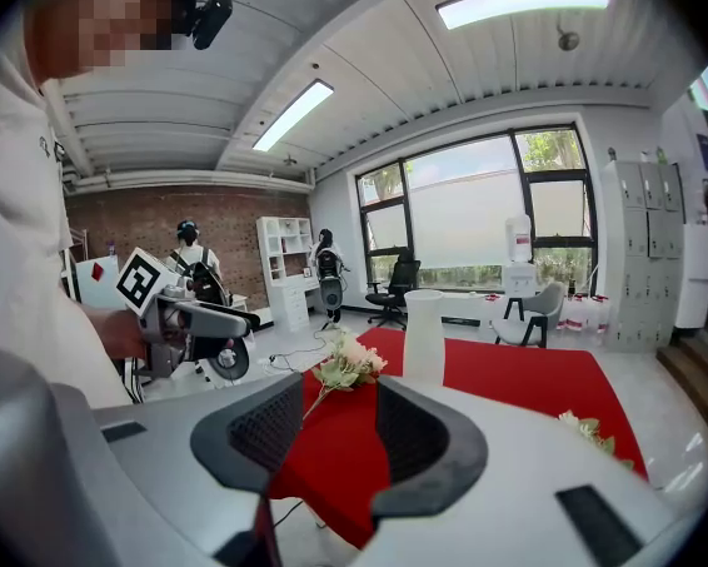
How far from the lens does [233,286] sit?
2.799 metres

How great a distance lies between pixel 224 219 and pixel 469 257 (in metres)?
3.886

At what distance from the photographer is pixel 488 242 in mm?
2366

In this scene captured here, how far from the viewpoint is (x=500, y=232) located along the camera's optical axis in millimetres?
2227

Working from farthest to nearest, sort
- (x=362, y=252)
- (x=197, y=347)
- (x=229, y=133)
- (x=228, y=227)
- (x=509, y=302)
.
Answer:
(x=362, y=252), (x=228, y=227), (x=229, y=133), (x=509, y=302), (x=197, y=347)

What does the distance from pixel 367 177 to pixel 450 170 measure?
1519 millimetres

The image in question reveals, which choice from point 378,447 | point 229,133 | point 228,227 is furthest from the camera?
point 228,227

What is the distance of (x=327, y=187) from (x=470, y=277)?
10.057 feet

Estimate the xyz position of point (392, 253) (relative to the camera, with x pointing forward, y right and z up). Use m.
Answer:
(3.331, 0.681, 0.535)

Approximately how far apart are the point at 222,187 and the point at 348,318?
315.7 cm

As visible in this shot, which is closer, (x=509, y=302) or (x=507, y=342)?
(x=507, y=342)

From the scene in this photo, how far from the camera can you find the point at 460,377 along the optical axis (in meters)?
0.428

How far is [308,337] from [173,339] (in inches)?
104.52

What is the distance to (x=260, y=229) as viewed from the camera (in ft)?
9.739

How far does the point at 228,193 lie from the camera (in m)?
2.628

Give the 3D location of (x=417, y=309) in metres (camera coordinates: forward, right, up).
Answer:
(0.349, 0.120, -0.049)

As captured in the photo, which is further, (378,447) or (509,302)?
(509,302)

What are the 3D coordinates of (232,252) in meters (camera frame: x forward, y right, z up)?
(2.763, -2.012, 0.526)

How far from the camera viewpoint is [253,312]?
10.084ft

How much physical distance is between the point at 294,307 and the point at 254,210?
1884 mm

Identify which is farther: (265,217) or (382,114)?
(265,217)

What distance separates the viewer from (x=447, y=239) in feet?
8.951

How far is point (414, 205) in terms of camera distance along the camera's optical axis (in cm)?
291.2
